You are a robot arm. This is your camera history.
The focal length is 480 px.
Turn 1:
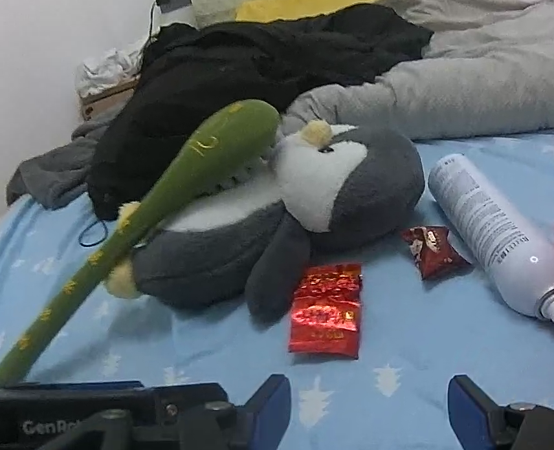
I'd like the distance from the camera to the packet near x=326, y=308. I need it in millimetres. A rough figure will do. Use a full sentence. In camera coordinates, the packet near x=326, y=308 has a depth of 392 mm.
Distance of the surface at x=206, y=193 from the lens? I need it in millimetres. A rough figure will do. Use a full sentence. Along the camera's viewing axis, the surface at x=206, y=193 is 458 mm out.
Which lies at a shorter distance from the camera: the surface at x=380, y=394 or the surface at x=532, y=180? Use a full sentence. Depth-wise, of the surface at x=380, y=394 and the surface at x=532, y=180, the nearer is the surface at x=380, y=394.
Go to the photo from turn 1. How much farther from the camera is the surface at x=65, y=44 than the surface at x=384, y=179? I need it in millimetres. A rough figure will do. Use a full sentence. Subtracting the depth of the surface at x=384, y=179 from that of the surface at x=65, y=44 gives 1403 mm.
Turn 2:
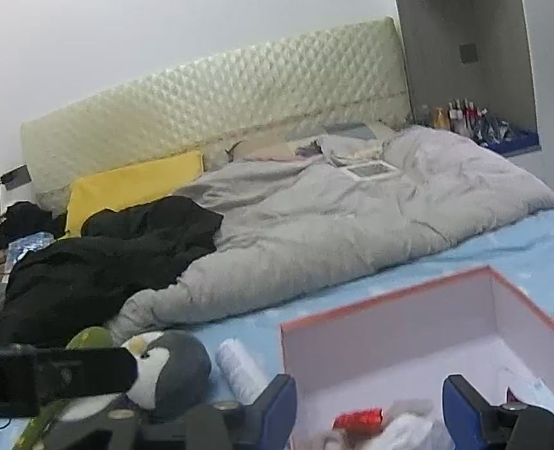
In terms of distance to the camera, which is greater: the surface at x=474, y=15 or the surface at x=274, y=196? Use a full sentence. Comparing how far the surface at x=474, y=15 and the surface at x=274, y=196 are from the camera, the farther is the surface at x=474, y=15.
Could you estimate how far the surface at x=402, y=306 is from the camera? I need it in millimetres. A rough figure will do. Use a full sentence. The surface at x=402, y=306 has a depth from the camera of 634 mm.
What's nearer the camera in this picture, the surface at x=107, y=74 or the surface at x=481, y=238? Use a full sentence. Depth-wise, of the surface at x=107, y=74 and the surface at x=481, y=238, the nearer is the surface at x=481, y=238.
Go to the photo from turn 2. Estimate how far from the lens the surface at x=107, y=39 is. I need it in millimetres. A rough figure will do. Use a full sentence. Looking through the camera, the surface at x=107, y=39 is about 2078 mm away.
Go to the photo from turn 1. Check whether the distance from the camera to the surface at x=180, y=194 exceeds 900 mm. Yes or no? No.
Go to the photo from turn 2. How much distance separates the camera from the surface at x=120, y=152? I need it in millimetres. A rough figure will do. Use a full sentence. The camera depth at the surface at x=120, y=152 is 2145 mm.
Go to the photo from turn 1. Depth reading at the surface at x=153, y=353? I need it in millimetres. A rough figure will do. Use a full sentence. The camera depth at the surface at x=153, y=353 is 427 mm.
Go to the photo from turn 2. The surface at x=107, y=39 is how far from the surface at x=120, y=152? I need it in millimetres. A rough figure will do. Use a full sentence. In the real scene, the surface at x=120, y=152 and the surface at x=107, y=39 are separated by 548 mm, point to point.
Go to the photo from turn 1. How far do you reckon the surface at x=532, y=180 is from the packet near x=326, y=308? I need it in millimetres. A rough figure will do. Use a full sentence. Measured in 3D, the distance from the surface at x=532, y=180 to the packet near x=326, y=308 is 292 mm.
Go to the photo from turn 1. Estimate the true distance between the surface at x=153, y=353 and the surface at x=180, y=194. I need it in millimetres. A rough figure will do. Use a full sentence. The estimated distance from the surface at x=180, y=194 to the surface at x=153, y=353 is 148 mm.
